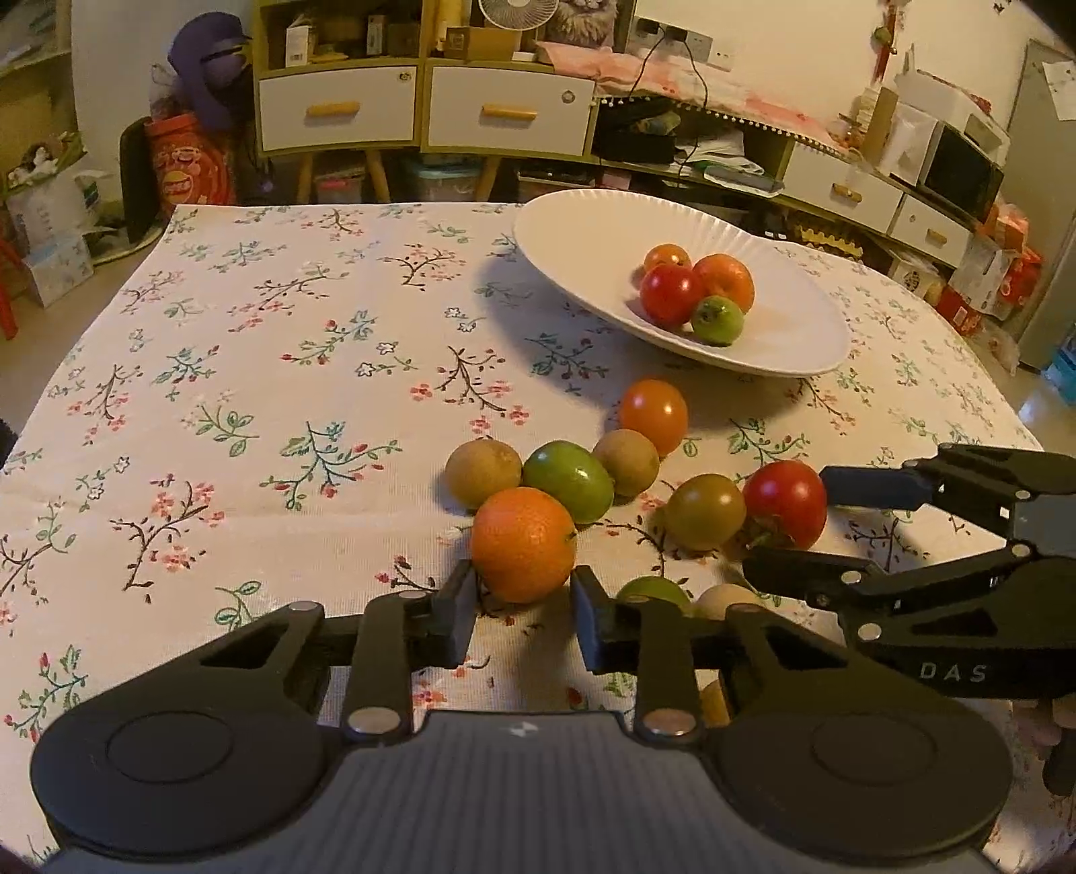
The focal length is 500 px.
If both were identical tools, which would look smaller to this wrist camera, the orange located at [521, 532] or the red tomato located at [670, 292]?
The red tomato.
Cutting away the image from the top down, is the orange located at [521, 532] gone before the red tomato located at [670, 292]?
No.
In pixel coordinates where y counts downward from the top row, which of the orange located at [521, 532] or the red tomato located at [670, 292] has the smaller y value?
The red tomato.
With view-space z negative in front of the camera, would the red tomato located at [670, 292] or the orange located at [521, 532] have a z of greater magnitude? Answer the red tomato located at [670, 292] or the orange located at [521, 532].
The red tomato.
